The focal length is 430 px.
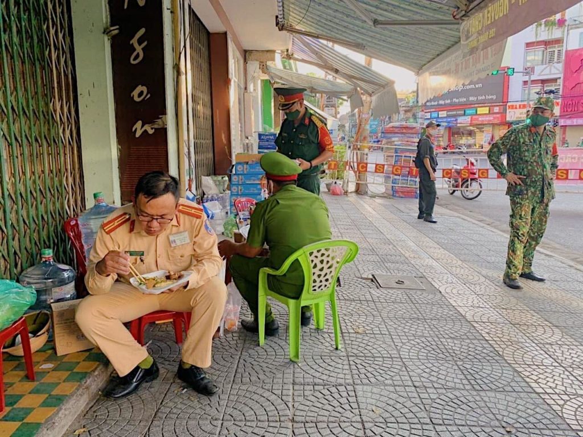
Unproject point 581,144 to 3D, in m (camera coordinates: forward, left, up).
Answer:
(23.17, -15.69, 4.02)

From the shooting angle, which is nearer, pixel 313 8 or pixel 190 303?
pixel 190 303

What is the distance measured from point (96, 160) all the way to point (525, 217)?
4.32 meters

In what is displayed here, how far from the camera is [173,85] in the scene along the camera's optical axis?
170 inches

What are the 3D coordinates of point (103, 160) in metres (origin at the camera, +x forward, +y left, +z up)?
(4.02, 1.77, 0.55)

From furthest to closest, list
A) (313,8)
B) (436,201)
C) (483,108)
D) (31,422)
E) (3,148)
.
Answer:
(483,108) → (436,201) → (313,8) → (3,148) → (31,422)

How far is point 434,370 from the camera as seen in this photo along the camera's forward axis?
9.08 feet

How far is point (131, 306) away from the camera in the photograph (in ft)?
7.95

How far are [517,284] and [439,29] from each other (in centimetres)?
319

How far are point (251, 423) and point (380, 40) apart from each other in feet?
20.4

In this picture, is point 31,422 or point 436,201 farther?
point 436,201

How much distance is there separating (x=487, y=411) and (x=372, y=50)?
650 cm

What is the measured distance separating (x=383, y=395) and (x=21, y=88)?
3.19m

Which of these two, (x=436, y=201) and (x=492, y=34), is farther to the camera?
(x=436, y=201)

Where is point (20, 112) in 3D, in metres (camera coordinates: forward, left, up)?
(3.02, 1.91, 0.74)

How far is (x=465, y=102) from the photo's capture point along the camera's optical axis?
118 ft

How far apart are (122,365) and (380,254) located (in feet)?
13.1

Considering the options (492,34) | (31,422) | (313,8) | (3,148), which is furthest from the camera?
(313,8)

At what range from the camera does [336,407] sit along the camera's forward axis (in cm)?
236

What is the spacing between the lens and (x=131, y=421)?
2.21m

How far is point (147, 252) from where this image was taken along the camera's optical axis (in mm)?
2537

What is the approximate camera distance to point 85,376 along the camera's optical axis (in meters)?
2.43

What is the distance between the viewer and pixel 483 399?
2.45 metres
